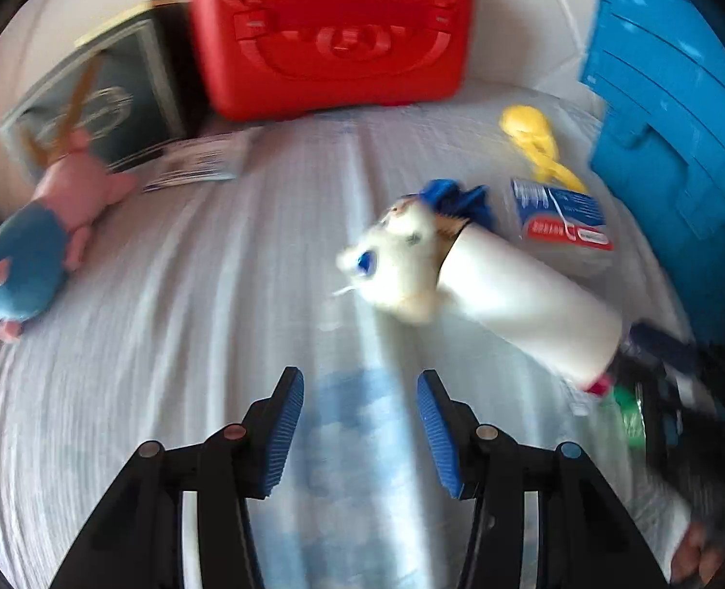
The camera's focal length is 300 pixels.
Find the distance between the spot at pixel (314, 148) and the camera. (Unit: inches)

About 9.6 in.

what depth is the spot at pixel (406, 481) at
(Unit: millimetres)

Maybe 115 mm.

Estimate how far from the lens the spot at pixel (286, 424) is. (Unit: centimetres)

Roughly 8.4 cm from the viewpoint.

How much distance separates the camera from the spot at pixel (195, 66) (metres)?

Depth: 0.224 m.

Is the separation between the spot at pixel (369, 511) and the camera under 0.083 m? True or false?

False.

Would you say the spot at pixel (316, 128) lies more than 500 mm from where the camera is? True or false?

False.

